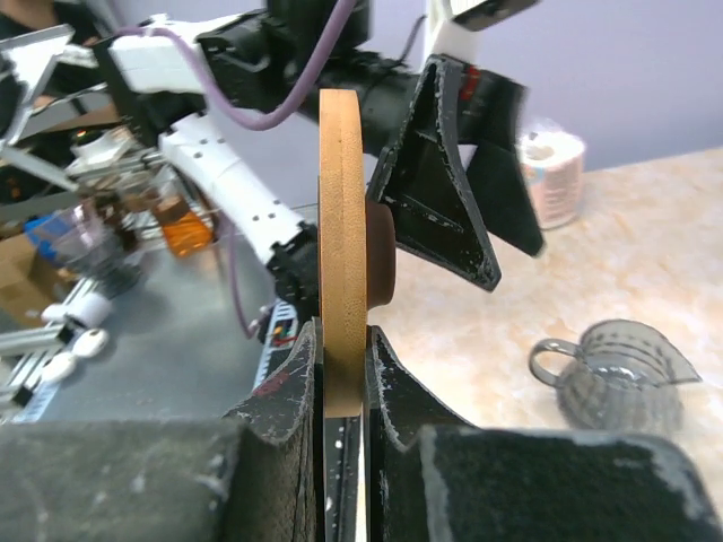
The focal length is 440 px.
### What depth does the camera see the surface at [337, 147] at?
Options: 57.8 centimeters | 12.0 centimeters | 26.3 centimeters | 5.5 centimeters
12.0 centimeters

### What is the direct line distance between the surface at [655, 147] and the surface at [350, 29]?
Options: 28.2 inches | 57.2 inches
28.2 inches

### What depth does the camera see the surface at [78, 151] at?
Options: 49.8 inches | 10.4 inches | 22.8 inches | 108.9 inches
49.8 inches

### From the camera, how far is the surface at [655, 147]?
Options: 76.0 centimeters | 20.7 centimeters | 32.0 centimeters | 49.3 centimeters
76.0 centimeters

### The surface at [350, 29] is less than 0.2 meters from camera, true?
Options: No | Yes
No

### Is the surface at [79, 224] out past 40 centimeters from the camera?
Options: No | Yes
Yes

